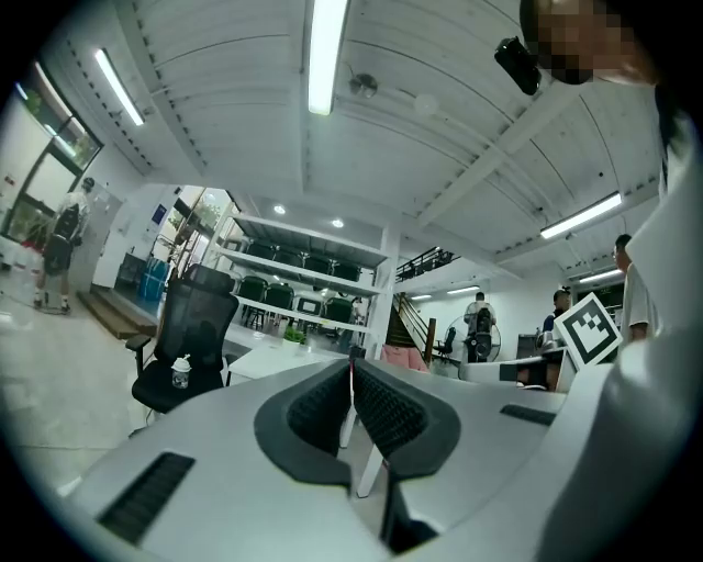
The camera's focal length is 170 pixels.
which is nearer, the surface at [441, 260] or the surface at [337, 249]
It's the surface at [337, 249].

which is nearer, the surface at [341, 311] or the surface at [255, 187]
It's the surface at [341, 311].

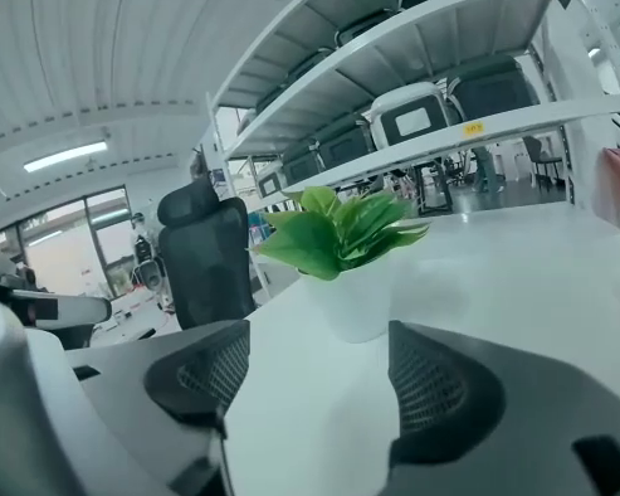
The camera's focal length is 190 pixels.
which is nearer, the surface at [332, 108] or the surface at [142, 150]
It's the surface at [332, 108].

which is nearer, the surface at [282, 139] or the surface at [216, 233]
It's the surface at [216, 233].

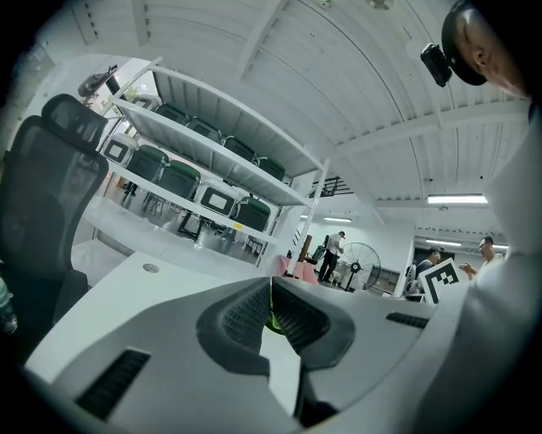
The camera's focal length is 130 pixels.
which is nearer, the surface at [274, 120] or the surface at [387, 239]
It's the surface at [274, 120].

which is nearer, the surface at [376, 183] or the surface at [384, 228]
It's the surface at [376, 183].

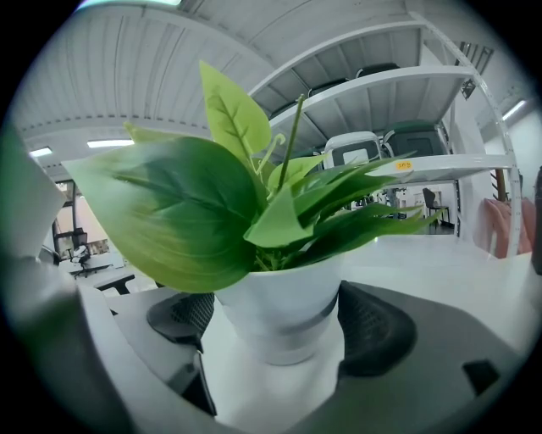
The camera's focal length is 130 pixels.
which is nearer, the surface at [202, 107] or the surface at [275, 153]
It's the surface at [275, 153].

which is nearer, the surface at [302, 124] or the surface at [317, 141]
It's the surface at [302, 124].

